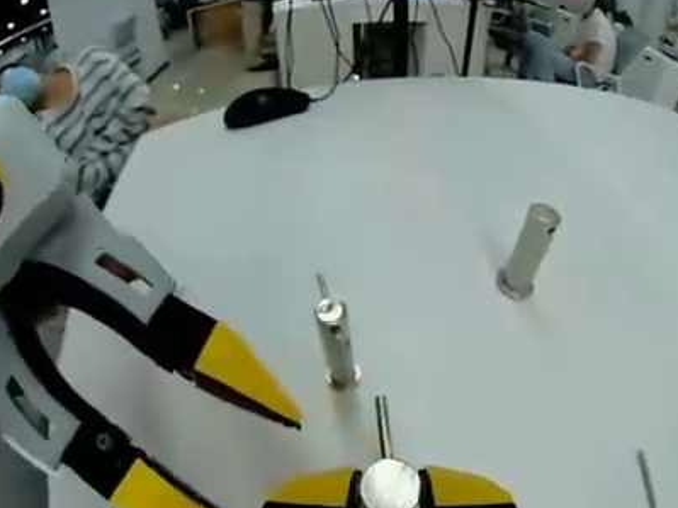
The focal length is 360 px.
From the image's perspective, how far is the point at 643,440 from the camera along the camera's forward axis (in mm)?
132

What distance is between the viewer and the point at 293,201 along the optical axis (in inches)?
11.82

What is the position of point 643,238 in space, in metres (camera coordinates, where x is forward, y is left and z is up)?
(0.248, -0.278, 0.028)

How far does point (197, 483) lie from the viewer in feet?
0.490

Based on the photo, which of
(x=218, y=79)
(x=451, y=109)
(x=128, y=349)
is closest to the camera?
(x=128, y=349)

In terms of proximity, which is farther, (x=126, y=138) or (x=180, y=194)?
(x=126, y=138)

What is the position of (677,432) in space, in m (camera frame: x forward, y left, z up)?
(0.128, -0.210, -0.102)

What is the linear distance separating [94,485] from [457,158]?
1.192ft

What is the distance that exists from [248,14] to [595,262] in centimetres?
364.9

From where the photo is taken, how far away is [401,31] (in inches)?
27.79

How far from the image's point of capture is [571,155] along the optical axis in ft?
1.136

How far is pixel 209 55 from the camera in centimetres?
400.7

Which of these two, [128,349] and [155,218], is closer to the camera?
[128,349]

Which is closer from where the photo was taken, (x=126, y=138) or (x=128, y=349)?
(x=128, y=349)

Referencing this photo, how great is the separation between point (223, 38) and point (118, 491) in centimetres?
501.4

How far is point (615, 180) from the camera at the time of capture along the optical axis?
31.2 centimetres

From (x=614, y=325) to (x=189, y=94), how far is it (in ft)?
11.329

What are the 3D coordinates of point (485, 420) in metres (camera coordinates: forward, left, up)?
(0.161, -0.075, -0.085)

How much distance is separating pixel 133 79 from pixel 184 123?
0.515 meters

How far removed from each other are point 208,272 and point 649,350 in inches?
12.64

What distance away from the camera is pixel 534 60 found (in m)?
1.682

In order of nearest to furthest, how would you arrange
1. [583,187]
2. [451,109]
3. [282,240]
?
[282,240] < [583,187] < [451,109]

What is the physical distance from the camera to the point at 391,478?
0.093 meters
